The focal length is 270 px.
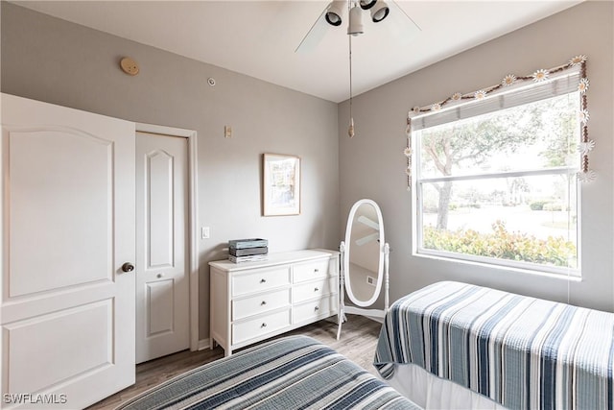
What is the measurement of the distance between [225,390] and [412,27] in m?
2.09

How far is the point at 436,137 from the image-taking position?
2.67m

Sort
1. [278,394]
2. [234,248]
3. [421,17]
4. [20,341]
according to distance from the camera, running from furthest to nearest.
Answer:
[234,248]
[421,17]
[20,341]
[278,394]

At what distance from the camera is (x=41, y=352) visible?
165 centimetres

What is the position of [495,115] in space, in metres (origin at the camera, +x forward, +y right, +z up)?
(2.27, 1.59, 0.75)

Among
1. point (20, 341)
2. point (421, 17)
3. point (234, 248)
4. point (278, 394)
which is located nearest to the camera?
point (278, 394)

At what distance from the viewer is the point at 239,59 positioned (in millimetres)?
2510

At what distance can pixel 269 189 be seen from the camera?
2979mm

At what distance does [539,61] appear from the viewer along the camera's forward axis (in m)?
1.98

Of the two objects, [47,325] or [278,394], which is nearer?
[278,394]

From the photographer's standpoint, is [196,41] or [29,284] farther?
[196,41]

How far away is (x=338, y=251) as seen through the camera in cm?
339

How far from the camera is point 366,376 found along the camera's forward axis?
111 centimetres

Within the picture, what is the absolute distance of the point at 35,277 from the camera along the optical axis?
164cm

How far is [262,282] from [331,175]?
172cm

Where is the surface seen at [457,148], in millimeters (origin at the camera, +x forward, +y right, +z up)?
(2516, 1403, 529)

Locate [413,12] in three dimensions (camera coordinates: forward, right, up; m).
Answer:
(1.89, 0.74, 1.35)

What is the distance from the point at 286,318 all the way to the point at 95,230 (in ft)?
5.75

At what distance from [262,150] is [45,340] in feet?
7.31

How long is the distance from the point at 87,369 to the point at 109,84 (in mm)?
2083

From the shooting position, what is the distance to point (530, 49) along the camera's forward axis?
6.63 ft

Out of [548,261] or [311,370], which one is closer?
[311,370]

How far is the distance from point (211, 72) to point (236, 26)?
704mm
